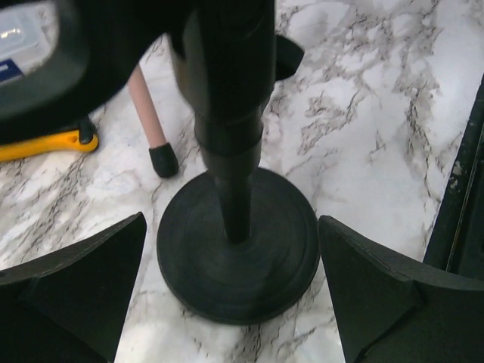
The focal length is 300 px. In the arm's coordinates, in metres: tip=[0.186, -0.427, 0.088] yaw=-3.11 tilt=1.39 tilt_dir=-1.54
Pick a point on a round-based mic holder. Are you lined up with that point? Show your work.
Round-based mic holder: at (244, 283)
Going straight down, the gripper lands at: (231, 222)
Error right in the image ~ 0.006 m
Error up in the image ~ -0.017 m
Image right, in the arm's axes = (cos(yaw), sin(yaw)) = (cos(-3.11), sin(-3.11)) = (-1.000, -0.032)
Image up, in the arm's axes = (-sin(yaw), cos(yaw)) = (0.032, -1.000)
Move = error right * image right + error up * image up = 0.006 * (-1.000, -0.032) + (-0.017) * (0.032, -1.000) = (-0.007, 0.017) m
Goal = tip + move = (0.186, -0.427) + (-0.007, 0.017) = (0.179, -0.410) m
Distance to move = sqrt((-0.007)**2 + 0.017**2) = 0.018 m
Lined up (within 0.02 m)? 0.018 < 0.02, so yes
